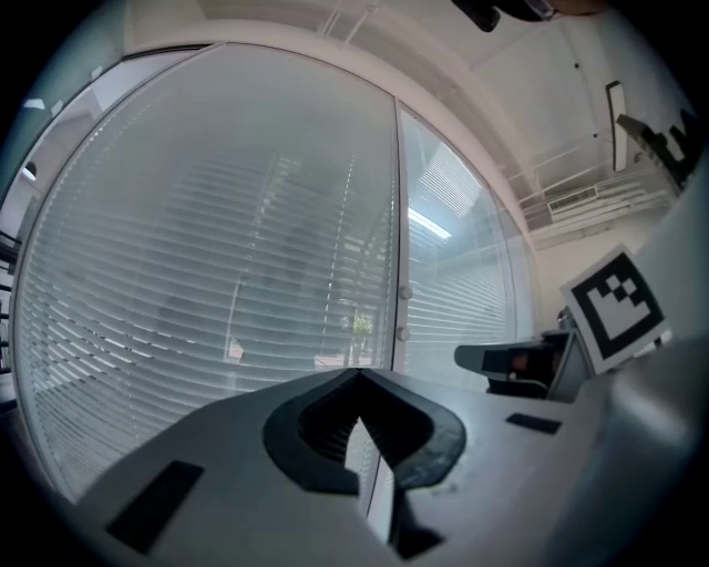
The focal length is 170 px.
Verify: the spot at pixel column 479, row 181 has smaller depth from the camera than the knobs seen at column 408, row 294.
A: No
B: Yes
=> A
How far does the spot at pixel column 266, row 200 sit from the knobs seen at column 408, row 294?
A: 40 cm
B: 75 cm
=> A
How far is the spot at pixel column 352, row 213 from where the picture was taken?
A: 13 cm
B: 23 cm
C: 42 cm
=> C
